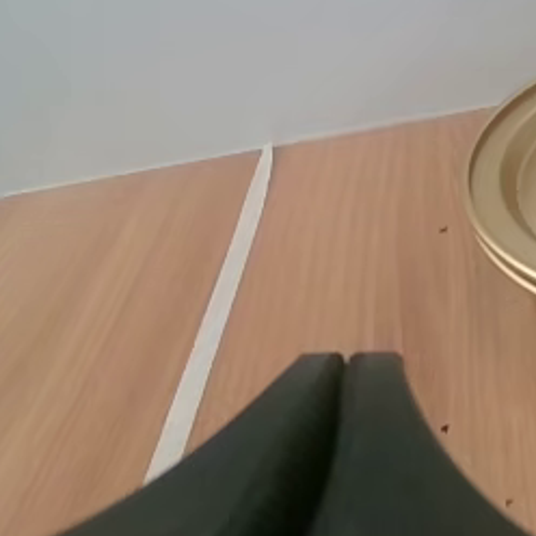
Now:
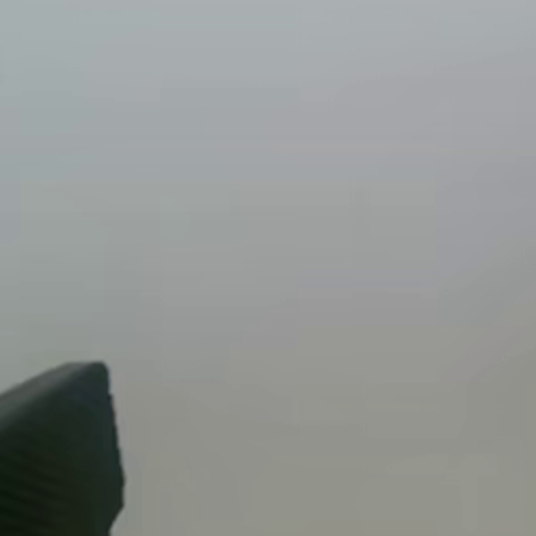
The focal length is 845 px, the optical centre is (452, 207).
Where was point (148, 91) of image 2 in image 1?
out of view
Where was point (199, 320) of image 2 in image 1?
out of view
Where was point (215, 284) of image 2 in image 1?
out of view
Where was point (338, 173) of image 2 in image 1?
out of view
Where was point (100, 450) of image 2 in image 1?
on the gripper
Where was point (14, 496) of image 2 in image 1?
on the gripper
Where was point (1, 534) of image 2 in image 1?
on the gripper
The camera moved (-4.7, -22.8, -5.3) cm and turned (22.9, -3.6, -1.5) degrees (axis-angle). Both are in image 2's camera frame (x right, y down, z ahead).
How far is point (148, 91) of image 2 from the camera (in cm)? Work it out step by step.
In image 1: out of view, so can't triangulate
Estimated depth ≈ 45.1 cm
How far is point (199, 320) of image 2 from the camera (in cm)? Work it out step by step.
In image 1: out of view, so can't triangulate
Estimated depth ≈ 47.9 cm
